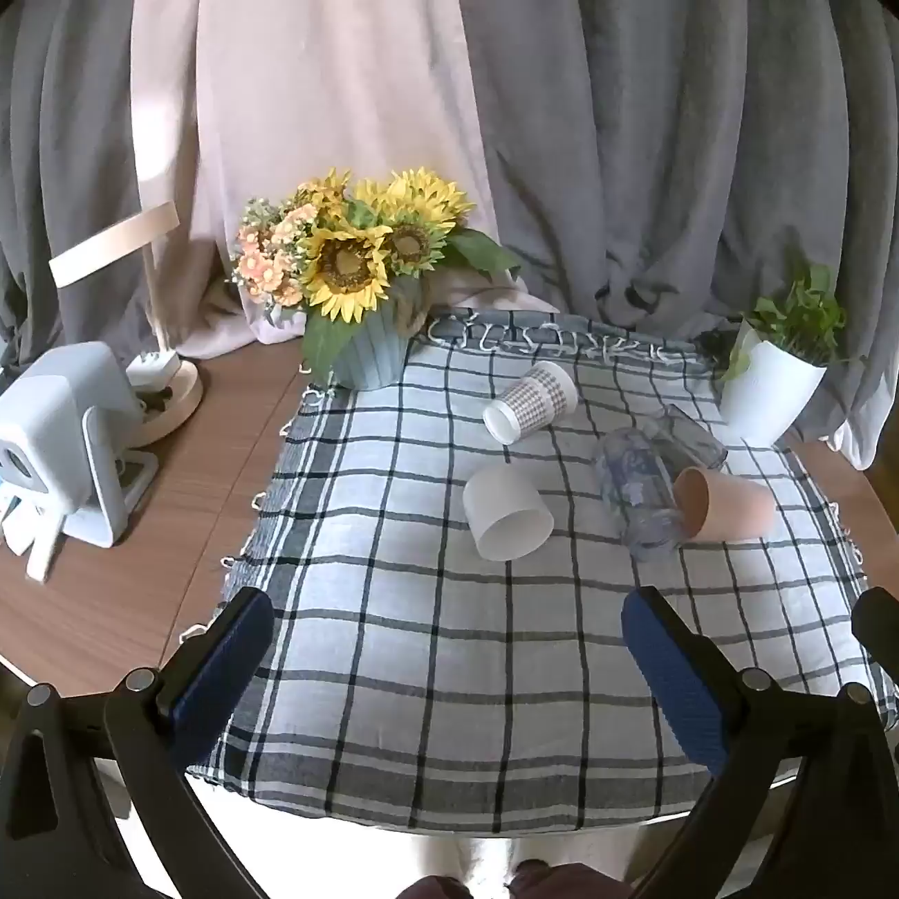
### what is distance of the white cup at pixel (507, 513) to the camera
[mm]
About 325 millimetres.

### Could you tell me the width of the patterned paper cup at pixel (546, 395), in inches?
I'd estimate 2.2 inches.

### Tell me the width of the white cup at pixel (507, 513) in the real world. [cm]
Around 6.3 centimetres across.

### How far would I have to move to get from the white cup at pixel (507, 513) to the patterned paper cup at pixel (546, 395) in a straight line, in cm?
Just about 18.2 centimetres.

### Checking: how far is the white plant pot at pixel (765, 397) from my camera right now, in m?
It's roughly 0.439 metres from the lens.

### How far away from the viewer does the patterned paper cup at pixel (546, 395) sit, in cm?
The camera is 45.1 centimetres from the patterned paper cup at pixel (546, 395).

